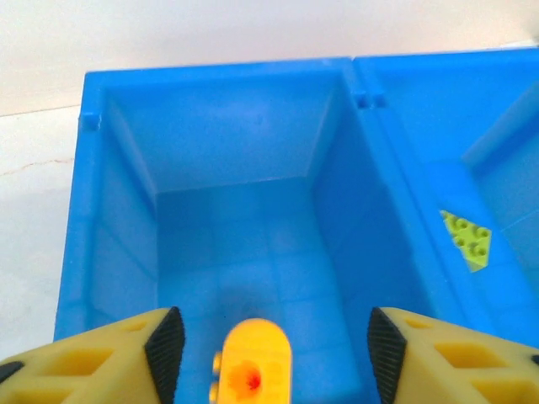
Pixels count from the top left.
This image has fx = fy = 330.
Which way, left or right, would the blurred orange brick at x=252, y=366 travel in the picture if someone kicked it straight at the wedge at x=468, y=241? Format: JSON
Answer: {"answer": "right"}
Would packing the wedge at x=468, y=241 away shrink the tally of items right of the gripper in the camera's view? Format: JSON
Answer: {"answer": "yes"}
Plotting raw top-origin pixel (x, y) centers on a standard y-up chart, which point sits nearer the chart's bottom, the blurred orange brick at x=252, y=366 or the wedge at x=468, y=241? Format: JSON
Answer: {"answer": "the wedge"}
